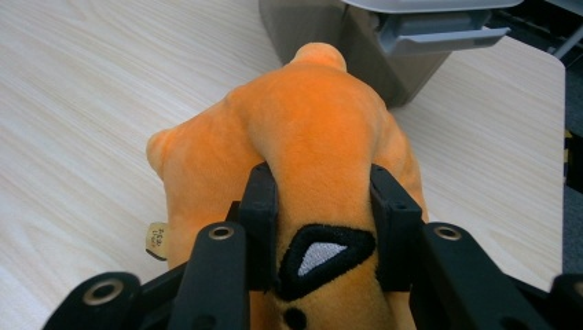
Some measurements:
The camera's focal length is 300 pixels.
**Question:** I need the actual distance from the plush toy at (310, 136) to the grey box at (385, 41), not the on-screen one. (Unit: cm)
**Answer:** 13.5 cm

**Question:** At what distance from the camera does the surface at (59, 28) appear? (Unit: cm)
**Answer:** 30.5 cm

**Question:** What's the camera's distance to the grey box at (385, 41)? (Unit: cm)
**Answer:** 18.9 cm

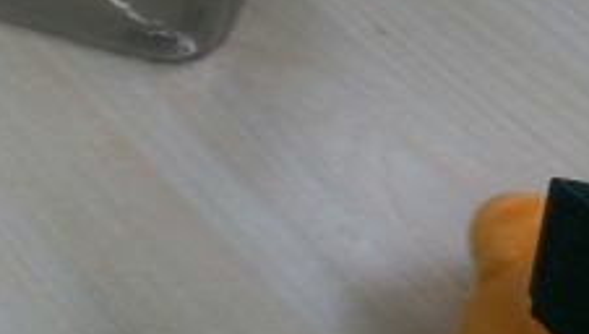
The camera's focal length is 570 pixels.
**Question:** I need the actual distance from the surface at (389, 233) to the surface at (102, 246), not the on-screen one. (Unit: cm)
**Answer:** 9.9 cm

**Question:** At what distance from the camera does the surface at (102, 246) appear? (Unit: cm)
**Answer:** 17.9 cm

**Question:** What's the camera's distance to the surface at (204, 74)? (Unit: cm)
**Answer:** 21.4 cm

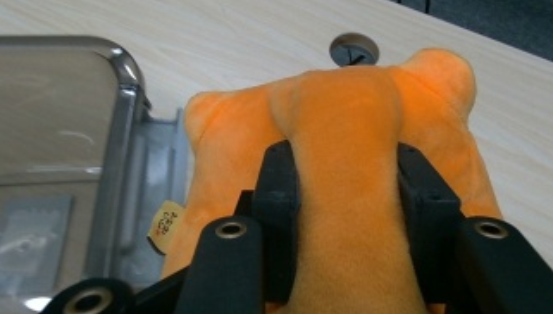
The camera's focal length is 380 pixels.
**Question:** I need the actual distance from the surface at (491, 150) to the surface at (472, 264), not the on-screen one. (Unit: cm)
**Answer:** 29.2 cm

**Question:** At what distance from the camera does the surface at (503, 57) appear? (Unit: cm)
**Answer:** 35.6 cm

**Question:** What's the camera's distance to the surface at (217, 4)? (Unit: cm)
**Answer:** 39.5 cm

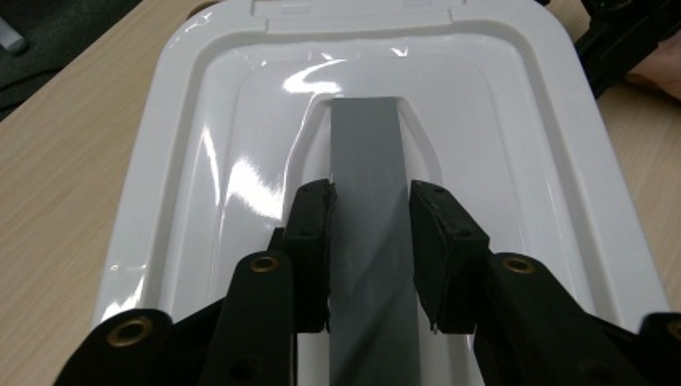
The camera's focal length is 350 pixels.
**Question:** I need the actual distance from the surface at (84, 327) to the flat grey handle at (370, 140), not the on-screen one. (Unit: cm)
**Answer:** 26.9 cm

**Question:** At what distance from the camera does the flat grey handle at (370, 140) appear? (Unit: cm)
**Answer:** 10.1 cm

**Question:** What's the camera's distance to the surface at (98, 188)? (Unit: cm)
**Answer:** 29.2 cm

